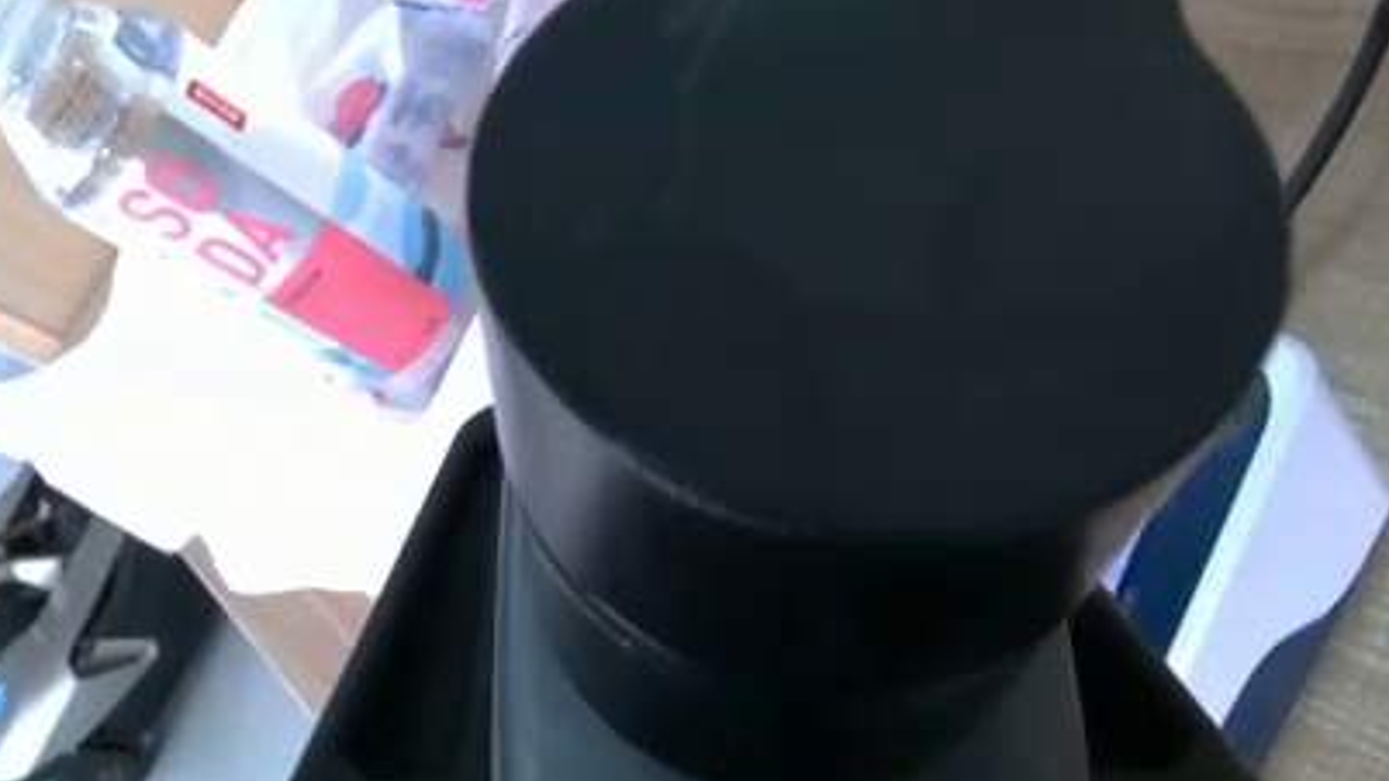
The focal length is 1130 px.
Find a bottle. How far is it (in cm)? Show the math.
Pixel: (205, 181)
Endpoints: (142, 246), (235, 88)
Size in pixels = sqrt((235 - 142)^2 + (246 - 88)^2) = 183 px
Physical size: about 4.7 cm
Depth = focal length * physical size / size in pixels = 1130 * 4.7 / 183 = 29.0 cm
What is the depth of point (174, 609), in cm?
173.8
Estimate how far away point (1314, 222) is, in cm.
23.7
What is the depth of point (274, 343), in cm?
35.2
